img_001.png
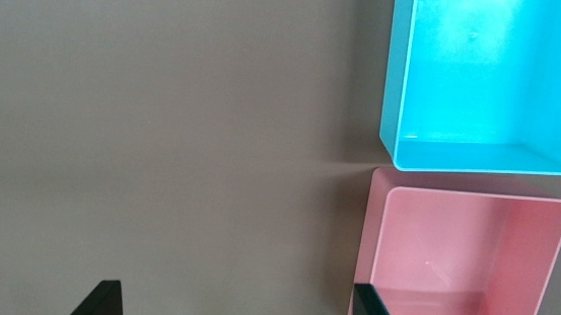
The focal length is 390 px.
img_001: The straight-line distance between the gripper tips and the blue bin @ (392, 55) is 41 centimetres.
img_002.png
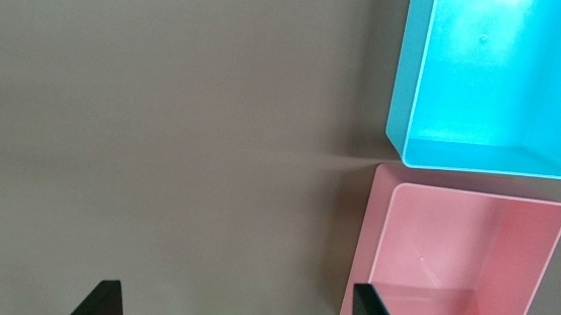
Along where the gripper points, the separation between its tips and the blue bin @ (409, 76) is 32 centimetres.
